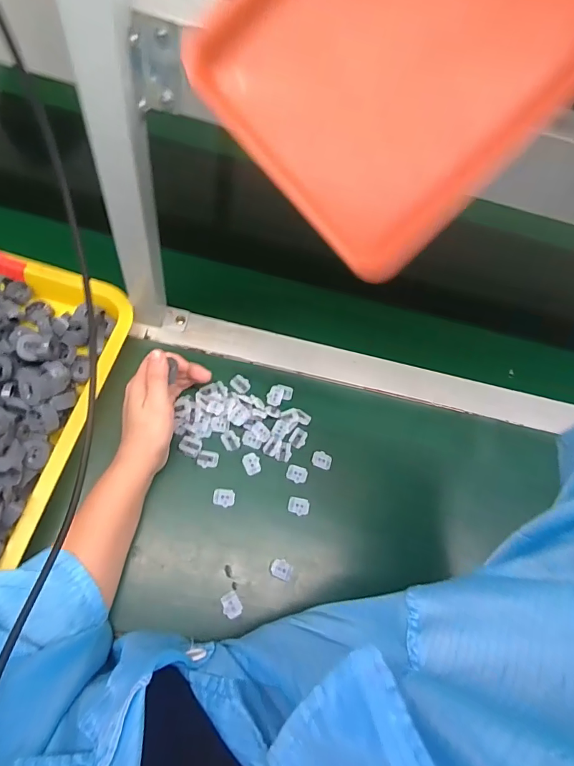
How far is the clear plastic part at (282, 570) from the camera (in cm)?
41.8
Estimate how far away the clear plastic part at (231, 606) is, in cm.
39.6
